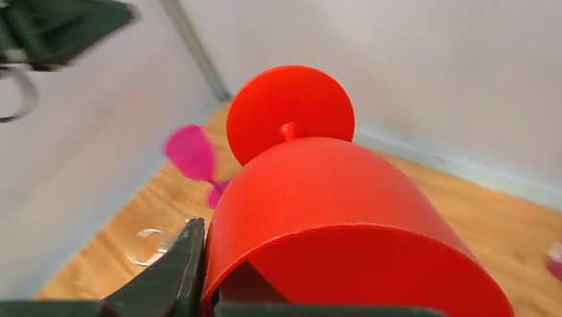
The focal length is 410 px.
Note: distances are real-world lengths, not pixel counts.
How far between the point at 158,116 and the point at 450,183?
0.65 meters

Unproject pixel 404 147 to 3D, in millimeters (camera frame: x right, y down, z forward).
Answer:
(218, -19, 777)

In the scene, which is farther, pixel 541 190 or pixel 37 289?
pixel 37 289

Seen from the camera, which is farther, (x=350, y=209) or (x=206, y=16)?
(x=206, y=16)

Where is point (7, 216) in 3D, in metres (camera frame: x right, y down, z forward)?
(-0.564, 0.119, 0.780)

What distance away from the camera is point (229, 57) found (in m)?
0.95

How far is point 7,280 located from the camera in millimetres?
817

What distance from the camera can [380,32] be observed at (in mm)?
622

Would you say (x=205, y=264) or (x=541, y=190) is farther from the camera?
(x=541, y=190)

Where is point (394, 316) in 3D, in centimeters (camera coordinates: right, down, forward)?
(0.9, 1.3, 3.4)

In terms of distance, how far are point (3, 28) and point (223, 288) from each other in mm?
333

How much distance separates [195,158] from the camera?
70.7cm

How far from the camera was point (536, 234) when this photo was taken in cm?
59.7

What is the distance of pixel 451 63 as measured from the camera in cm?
59.0

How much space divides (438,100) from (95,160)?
27.49 inches

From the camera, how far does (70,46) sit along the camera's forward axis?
1.084ft

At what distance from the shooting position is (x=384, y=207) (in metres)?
0.10

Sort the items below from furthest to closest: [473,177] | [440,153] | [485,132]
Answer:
[440,153], [473,177], [485,132]

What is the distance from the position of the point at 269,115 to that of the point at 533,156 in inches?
20.40

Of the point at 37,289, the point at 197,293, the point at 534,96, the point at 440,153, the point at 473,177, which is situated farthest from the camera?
the point at 37,289

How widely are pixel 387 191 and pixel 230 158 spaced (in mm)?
800

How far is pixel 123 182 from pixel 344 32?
613 millimetres

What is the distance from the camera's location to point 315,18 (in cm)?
68.6
